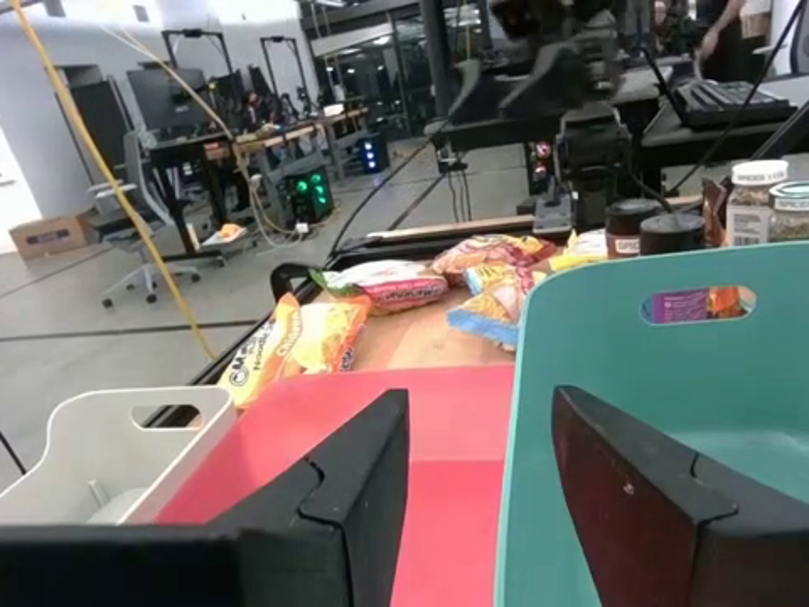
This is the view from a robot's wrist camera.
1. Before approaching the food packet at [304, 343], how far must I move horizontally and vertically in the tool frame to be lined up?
120 millimetres to the left, 140 millimetres down
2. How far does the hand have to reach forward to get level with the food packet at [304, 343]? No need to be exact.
about 352 millimetres
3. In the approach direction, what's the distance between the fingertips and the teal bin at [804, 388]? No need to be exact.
about 173 millimetres
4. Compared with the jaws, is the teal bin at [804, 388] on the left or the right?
right
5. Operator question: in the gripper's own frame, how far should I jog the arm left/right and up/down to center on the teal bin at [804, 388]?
201 millimetres to the right, 89 millimetres down
